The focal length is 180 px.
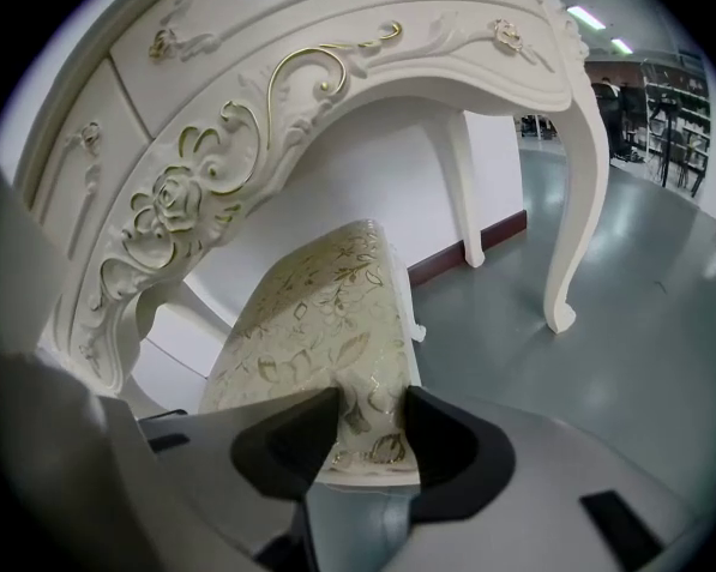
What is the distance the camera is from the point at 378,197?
1.747ft

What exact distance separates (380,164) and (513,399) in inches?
28.53

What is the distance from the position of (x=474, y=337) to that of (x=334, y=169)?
0.633m

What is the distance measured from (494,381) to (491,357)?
0.068 metres

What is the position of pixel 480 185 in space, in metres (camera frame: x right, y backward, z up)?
(0.432, -0.530, 0.374)

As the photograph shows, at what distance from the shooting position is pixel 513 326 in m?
0.413

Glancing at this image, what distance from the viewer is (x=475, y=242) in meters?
0.581

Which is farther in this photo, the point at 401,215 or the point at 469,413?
the point at 401,215

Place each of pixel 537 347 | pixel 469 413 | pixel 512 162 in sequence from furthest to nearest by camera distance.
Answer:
pixel 512 162 > pixel 537 347 > pixel 469 413

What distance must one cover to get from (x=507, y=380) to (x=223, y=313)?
3.098 feet

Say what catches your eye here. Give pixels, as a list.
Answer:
- carved table leg (579, 190)

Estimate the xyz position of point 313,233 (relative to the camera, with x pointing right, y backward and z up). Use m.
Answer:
(-0.140, -0.558, 0.166)

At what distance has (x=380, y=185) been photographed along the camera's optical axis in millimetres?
515

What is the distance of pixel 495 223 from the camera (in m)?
0.620

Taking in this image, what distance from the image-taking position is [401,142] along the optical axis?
1.475 ft

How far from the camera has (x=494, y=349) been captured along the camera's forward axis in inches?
15.83

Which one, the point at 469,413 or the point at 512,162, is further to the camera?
the point at 512,162

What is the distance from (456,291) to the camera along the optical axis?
1.959ft
